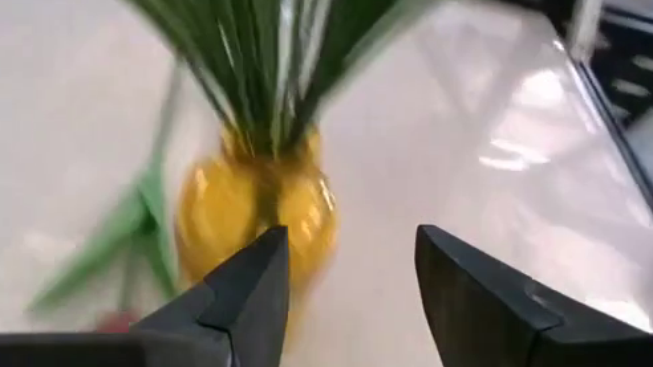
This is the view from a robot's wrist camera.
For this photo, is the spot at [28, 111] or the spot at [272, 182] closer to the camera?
The spot at [272, 182].

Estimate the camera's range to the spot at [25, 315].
207 millimetres.

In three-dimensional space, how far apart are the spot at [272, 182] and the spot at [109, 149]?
203 millimetres.

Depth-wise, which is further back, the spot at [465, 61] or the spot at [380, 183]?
The spot at [465, 61].

